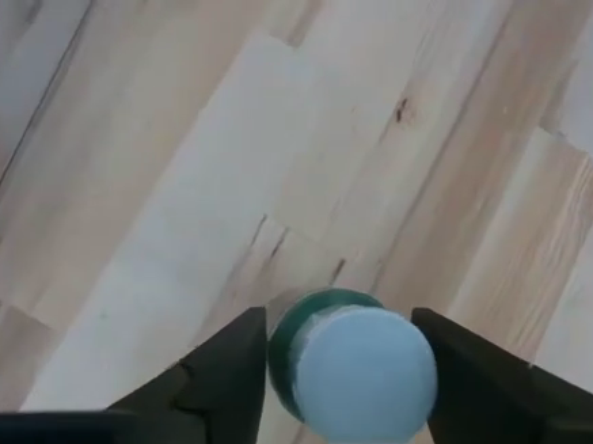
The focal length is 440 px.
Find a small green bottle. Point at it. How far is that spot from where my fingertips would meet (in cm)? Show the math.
Where the fingertips would meet: pixel (350, 326), depth ≈ 11.0 cm
Small green bottle: pixel (350, 370), depth ≈ 7.7 cm
Forward = object depth - fingertip depth = 7.7 - 11.0 = -3.3 cm
Right of the fingertips ≈ -0.3 cm
Down from the fingertips ≈ 0.2 cm
Straight-line distance = √(forward² + right² + down²) = √((-3.3)² + (-0.3)² + 0.2²) = 3.3 cm
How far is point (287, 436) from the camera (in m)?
0.17
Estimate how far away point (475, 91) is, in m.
0.20
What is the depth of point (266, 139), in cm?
18.4
